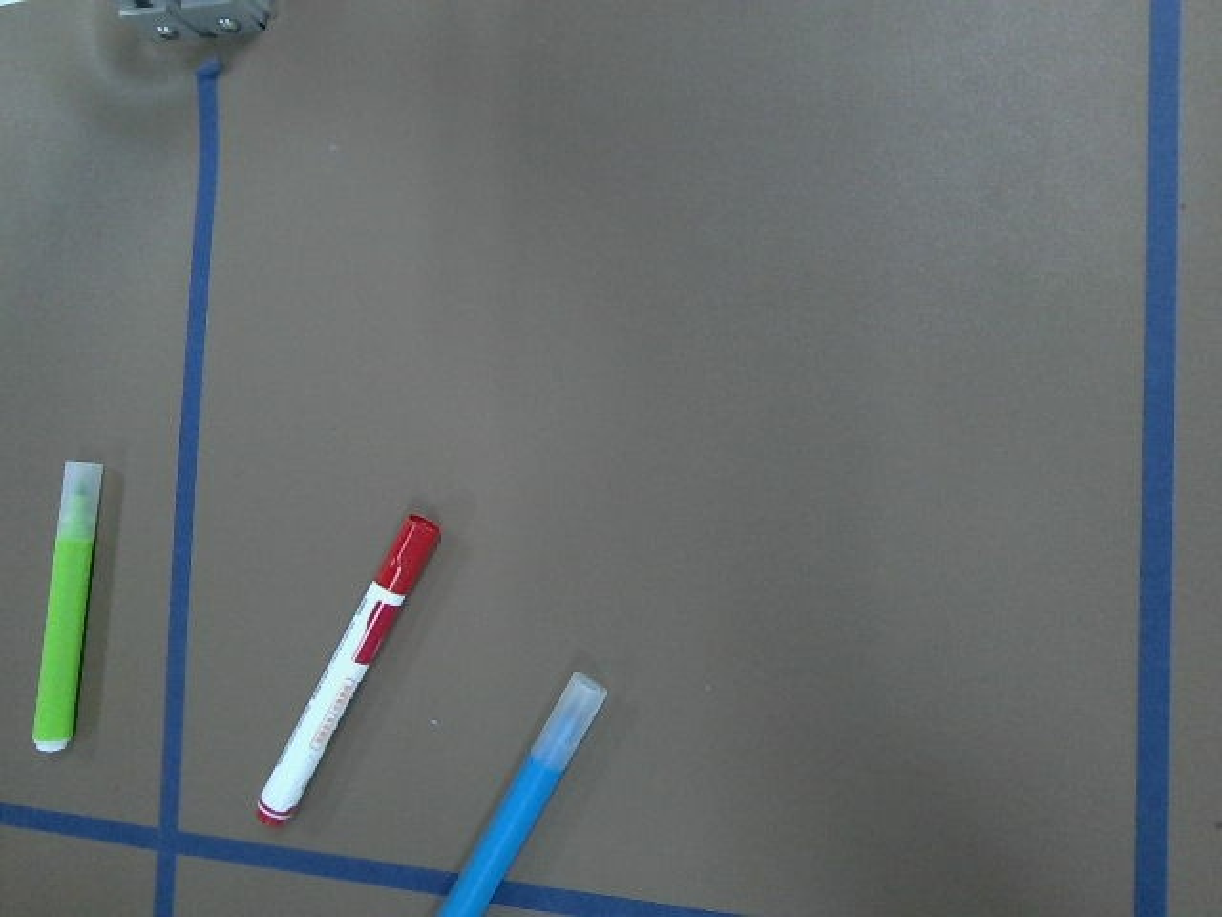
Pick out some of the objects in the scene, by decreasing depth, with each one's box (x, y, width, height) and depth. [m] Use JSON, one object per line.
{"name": "green marker", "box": [32, 462, 71, 291], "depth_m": 0.406}
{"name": "red and white marker", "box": [256, 514, 185, 313], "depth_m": 0.363}
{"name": "blue marker", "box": [439, 672, 168, 245], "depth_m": 0.343}

